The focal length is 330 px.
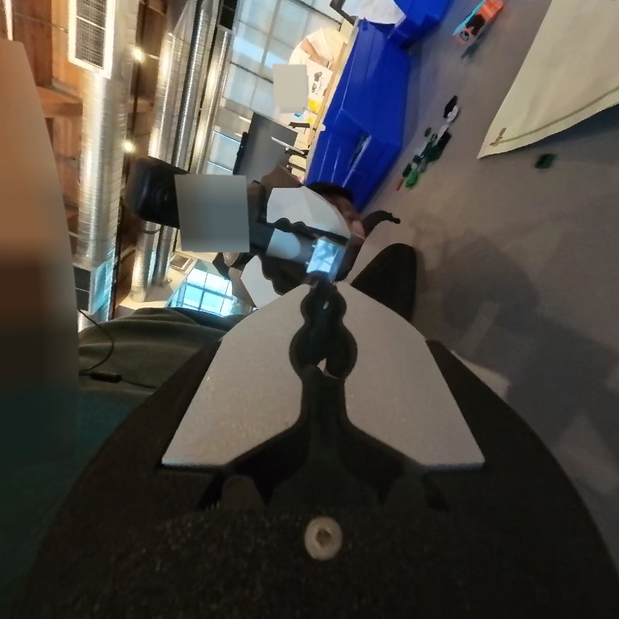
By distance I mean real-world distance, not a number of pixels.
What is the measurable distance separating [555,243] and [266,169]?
17.475 ft

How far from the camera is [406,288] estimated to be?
296 millimetres

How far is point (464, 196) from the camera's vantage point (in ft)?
0.880

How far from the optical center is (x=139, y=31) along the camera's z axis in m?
4.094

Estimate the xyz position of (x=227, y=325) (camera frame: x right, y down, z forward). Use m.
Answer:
(-0.111, 0.022, 0.456)

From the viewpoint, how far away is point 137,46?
413.4 cm

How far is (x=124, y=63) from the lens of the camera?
10.146 ft

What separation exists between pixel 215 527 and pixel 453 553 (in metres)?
0.036

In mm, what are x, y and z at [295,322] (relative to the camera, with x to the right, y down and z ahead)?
(-4, 4, 103)

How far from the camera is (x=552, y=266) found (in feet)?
0.542

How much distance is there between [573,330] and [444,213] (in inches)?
6.94

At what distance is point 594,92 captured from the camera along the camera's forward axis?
0.157 m

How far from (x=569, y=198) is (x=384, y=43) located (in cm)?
56.0

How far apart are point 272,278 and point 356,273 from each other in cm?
28.1

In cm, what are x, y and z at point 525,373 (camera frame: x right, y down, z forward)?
(11.0, 3.2, 16.1)

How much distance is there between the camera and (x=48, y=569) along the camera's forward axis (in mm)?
51

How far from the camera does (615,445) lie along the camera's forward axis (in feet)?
0.380

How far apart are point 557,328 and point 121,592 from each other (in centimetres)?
18.2
